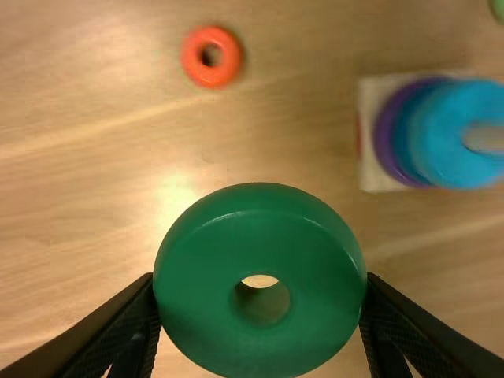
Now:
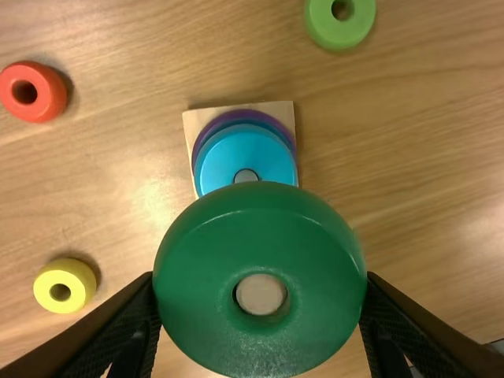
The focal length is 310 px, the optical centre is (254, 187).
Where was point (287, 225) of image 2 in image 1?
moved
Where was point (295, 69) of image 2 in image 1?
[471, 43]
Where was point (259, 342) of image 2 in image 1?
moved
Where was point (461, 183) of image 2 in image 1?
out of view
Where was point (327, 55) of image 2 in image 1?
out of view
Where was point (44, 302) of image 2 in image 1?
hidden
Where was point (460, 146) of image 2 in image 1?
out of view
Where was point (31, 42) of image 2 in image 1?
[212, 9]
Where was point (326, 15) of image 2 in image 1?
out of view
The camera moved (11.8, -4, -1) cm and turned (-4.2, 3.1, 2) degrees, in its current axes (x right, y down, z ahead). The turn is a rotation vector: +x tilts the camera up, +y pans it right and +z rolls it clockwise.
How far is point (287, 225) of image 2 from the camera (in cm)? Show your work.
In image 1: it moved, so can't triangulate
Estimated depth ~ 7.1 cm
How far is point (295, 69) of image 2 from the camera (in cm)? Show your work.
In image 1: (471, 43)
Lens distortion: small
Corrected for the turn = (471, 43) rotated by (4.2, -3.1, -2) degrees = (449, 13)
Parallax in x = 449 - 295 = 154 px
Pixels from centre = 449 - 254 = 195 px
Depth = (focal length * move right - pixels from centre * move ahead) / parallax = (310 * 11.8 - 195 * (-1)) / 154 = (3658 - (-195)) / 154 = 3853 / 154 = 25.0 cm
